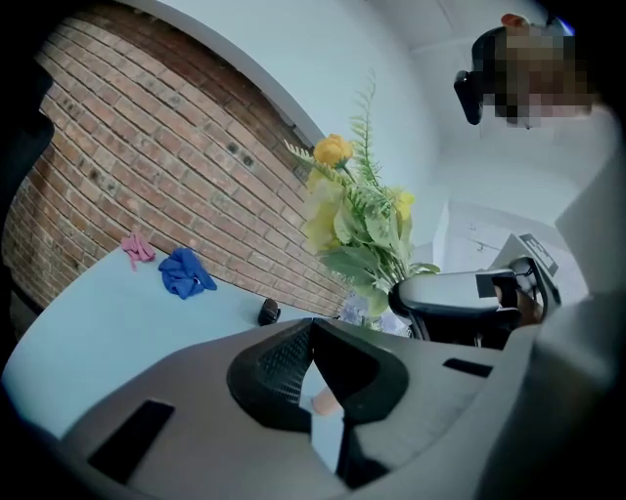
Tell me which of the spot at (329,324) and the spot at (204,325) sits nearer to the lens.
Answer: spot at (329,324)
Determine the distance from the spot at (359,201) to the spot at (297,228). Report lengths in centimeters. Number only.
Answer: 56.5
Which is at less depth: the spot at (297,228) or the spot at (313,349)?
Answer: spot at (313,349)
From the camera, how far is the spot at (273,235) in centimeters? Number only.
Answer: 61.2
For the spot at (359,201) and the spot at (423,195), which is farther from the camera?
Answer: spot at (423,195)
How far do you reckon the spot at (273,235) is from the spot at (313,349) in centimeters? Number only.
Answer: 55.3
What's the as-the-crow-flies distance from the spot at (329,324) to the spot at (204,325) in centimeters? Number only.
Answer: 35.1
